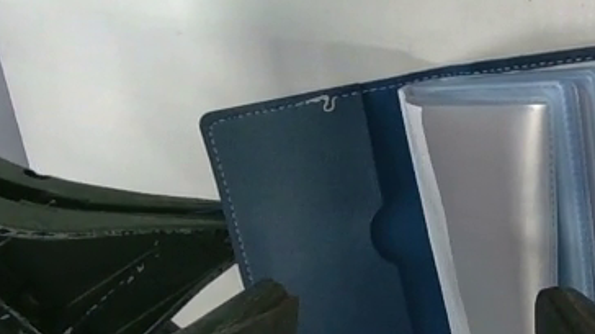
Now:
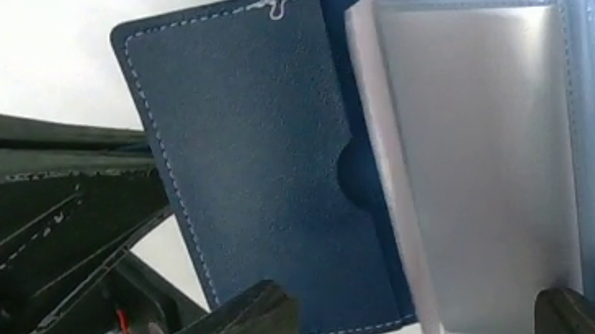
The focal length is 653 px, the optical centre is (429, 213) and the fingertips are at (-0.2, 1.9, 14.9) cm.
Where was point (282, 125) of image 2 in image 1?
[330, 193]
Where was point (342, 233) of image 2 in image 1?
[371, 282]
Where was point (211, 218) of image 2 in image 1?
[267, 268]
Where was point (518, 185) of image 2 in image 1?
[518, 237]
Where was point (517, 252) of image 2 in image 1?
[517, 293]
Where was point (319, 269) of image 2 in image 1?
[351, 311]
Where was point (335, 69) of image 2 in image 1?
[372, 151]
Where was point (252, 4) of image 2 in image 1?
[310, 99]
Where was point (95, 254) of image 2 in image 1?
[166, 300]
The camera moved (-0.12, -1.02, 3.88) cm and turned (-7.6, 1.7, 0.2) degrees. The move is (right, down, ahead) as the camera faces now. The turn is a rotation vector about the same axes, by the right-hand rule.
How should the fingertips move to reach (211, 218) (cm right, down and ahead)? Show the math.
Same point in image 1: (267, 268)
Lens distortion: small
With the camera's turn undone = (267, 268) rotated by (7.6, -1.7, -0.2) degrees = (247, 182)
Parallax in x = 247 − 211 = 36 px
Pixels from centre = 247 − 429 = -182 px
Depth = (focal length × move right − pixels from centre × move ahead) / parallax = (653 × (-0.12) − (-182) × 3.88) / 36 = (-78.36 − (-706.16)) / 36 = 627.8 / 36 = 17.4 cm
Right of the camera = (x − centre x) × depth / focal length = (211 − 429) × 17.4 / 653 = -5.8 cm
Down from the camera = (y − centre y) × depth / focal length = (218 − 213) × 17.4 / 653 = 0.1 cm
Offset = (right, down, depth) − fingertips = (-5.8, 0.1, 17.4) − (-0.2, 1.9, 14.9) = (-5.6, -1.8, 2.5) cm
Between the fingers? no
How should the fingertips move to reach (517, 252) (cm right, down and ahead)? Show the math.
Same point in image 1: (517, 293)
Lens distortion: small
With the camera's turn undone = (517, 293) rotated by (7.6, -1.7, -0.2) degrees = (497, 206)
Parallax in y = 206 − 252 = -46 px
Pixels from centre = 206 − 213 = -7 px
Depth = (focal length × move down − pixels from centre × move ahead) / parallax = (653 × (-1.02) − (-7) × 3.88) / (-46) = (-666.06 − (-27.16)) / (-46) = -638.9 / (-46) = 13.9 cm
Right of the camera = (x − centre x) × depth / focal length = (517 − 429) × 13.9 / 653 = 1.9 cm
Down from the camera = (y − centre y) × depth / focal length = (252 − 213) × 13.9 / 653 = 0.8 cm
Offset = (right, down, depth) − fingertips = (1.9, 0.8, 13.9) − (-0.2, 1.9, 14.9) = (2.1, -1.1, -1.0) cm
Between the fingers? maybe
